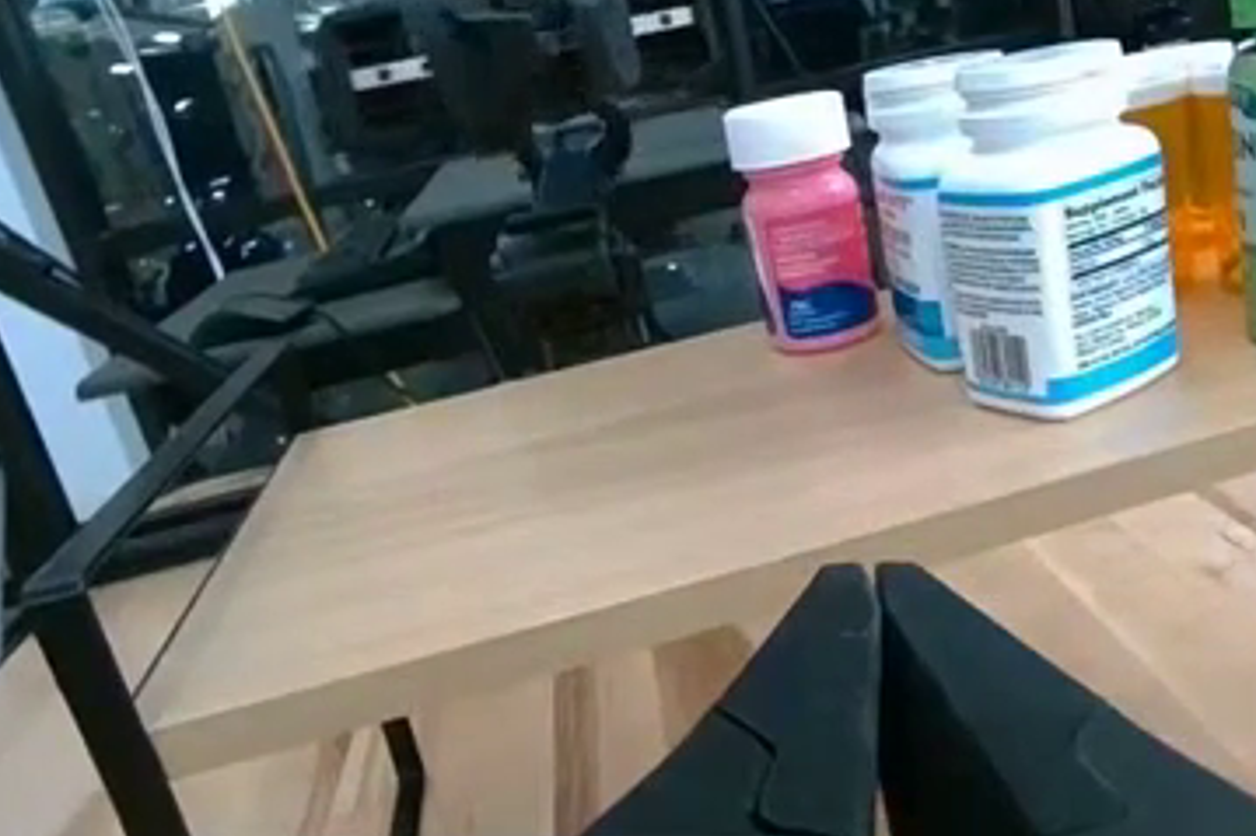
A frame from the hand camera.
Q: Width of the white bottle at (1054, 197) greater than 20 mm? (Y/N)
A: Y.
